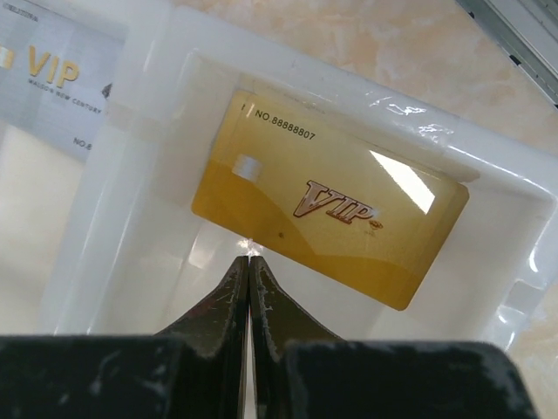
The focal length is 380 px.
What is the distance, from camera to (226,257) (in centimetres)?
19.0

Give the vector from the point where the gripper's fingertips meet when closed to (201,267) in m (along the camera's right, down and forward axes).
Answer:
(-0.028, 0.008, 0.043)

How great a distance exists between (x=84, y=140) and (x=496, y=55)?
0.607 ft

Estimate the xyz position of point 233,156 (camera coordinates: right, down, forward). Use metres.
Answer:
(-0.018, -0.021, 0.148)

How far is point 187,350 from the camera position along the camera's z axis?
0.035m

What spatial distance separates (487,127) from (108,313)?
173mm

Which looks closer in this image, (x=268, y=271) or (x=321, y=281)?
(x=268, y=271)

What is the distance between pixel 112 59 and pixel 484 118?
163mm

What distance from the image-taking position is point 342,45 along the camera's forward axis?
173mm

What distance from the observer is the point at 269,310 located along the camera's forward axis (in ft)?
0.297

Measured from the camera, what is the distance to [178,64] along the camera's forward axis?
0.104 metres

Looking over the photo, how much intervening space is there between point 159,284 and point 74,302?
0.055m

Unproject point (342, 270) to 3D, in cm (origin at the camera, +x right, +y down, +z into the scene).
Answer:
(2.5, 2.4, 15.0)

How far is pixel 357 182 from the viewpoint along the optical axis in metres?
0.145

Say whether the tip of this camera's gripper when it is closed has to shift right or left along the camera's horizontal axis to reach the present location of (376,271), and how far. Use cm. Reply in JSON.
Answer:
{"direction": "right", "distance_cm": 4.9}

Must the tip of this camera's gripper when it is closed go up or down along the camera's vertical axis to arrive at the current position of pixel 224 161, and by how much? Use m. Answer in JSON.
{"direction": "up", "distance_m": 0.040}

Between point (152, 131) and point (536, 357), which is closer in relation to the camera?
point (152, 131)

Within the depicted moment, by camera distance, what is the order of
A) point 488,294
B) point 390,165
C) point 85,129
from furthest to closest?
1. point 85,129
2. point 390,165
3. point 488,294

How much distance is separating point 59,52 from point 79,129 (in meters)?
0.034

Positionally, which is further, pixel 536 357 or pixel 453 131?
pixel 536 357

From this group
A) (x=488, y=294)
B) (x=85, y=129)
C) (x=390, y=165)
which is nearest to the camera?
(x=488, y=294)

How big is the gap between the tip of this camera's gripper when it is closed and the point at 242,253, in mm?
41

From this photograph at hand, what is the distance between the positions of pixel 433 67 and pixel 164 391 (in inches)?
6.97

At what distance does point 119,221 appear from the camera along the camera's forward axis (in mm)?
112

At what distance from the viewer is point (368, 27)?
0.559 feet

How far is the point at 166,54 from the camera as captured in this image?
0.340 feet

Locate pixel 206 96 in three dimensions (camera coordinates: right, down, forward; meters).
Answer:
(-0.023, -0.035, 0.117)
